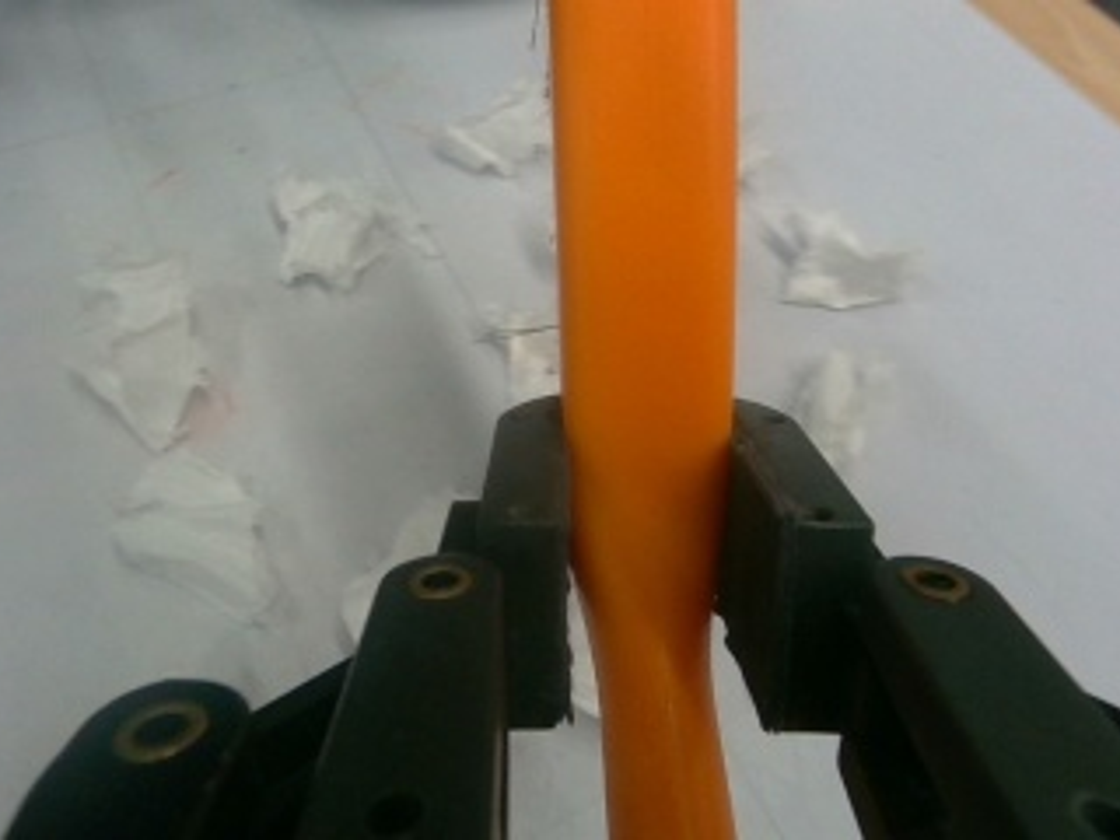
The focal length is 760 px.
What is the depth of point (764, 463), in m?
0.087
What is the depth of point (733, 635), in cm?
9.0
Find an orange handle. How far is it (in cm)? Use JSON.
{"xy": [645, 246], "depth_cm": 8.6}
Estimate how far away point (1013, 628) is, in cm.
6.4
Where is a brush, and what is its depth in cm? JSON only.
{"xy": [645, 327], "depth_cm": 8.8}
